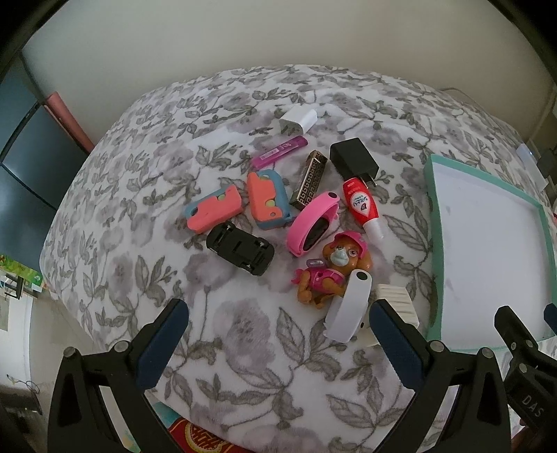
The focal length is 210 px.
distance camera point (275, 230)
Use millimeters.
236 mm
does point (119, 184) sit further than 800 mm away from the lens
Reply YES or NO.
NO
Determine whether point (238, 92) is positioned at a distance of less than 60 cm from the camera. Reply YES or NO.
YES
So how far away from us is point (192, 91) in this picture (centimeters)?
44.0 cm
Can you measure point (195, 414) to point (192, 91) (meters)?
0.663 m
